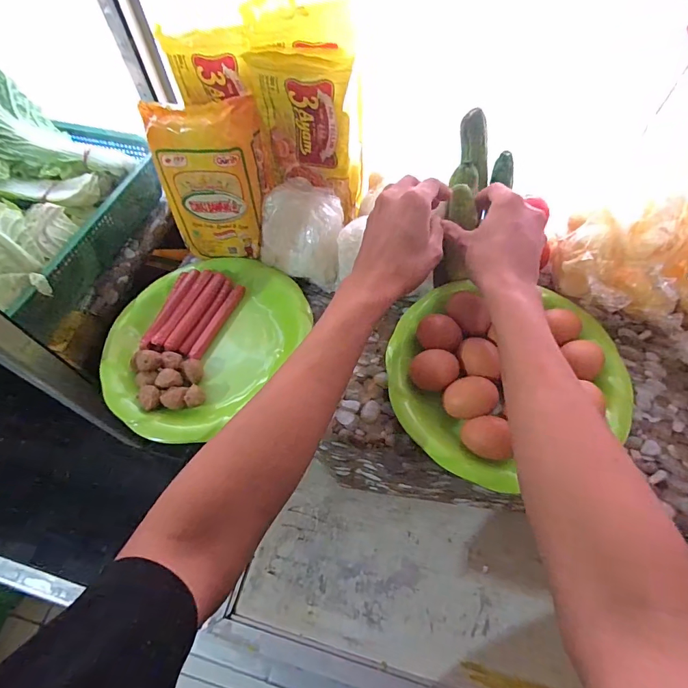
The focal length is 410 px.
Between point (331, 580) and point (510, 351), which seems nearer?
point (510, 351)

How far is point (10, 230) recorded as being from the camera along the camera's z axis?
1.544 ft

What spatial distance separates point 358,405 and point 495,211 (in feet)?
0.790

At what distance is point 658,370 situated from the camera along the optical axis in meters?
0.446

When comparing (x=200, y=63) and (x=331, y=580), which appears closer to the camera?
(x=200, y=63)

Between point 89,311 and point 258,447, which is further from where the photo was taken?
point 89,311

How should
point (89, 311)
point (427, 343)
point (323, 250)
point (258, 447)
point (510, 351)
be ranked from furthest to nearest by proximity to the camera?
point (89, 311), point (323, 250), point (427, 343), point (510, 351), point (258, 447)

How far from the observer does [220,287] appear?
0.525 m

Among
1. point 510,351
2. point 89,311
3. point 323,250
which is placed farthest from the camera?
point 89,311

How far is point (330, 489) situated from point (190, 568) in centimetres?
36.5

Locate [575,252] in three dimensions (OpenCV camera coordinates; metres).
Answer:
(0.248, -0.099, 0.444)

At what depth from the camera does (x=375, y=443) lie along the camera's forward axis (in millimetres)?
430

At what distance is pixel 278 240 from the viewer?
51.1cm

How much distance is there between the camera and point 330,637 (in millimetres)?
521

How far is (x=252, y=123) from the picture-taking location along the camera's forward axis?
0.459 m

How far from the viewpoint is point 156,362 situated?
1.511 feet

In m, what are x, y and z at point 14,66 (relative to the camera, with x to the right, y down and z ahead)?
(-0.484, -0.407, 0.608)

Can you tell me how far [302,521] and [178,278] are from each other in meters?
0.374

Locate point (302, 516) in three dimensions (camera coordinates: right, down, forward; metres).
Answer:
(-0.059, 0.246, 0.594)

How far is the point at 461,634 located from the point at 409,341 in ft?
1.238

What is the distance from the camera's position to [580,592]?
9.63 inches

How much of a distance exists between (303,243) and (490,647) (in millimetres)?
545

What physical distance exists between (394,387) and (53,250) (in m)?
0.448
